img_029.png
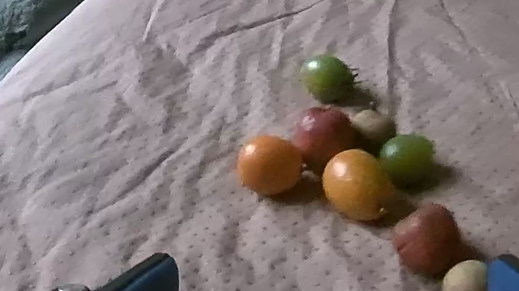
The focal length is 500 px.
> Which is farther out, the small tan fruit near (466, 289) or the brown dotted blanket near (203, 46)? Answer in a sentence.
The brown dotted blanket is farther.
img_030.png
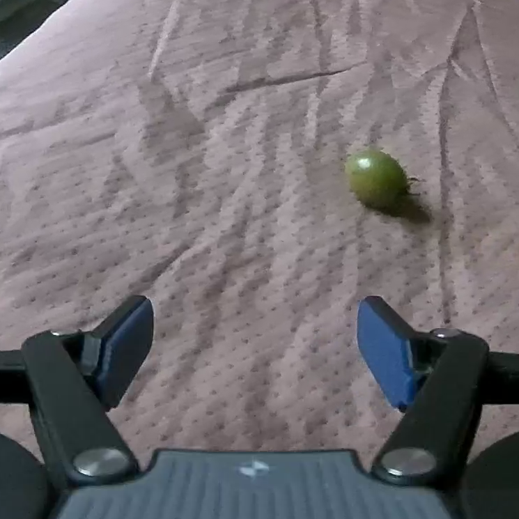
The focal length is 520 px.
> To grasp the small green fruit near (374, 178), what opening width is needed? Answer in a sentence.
It's about 3.8 cm across.
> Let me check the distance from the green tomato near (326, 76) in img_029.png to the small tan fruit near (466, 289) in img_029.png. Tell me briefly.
About 17.4 cm.
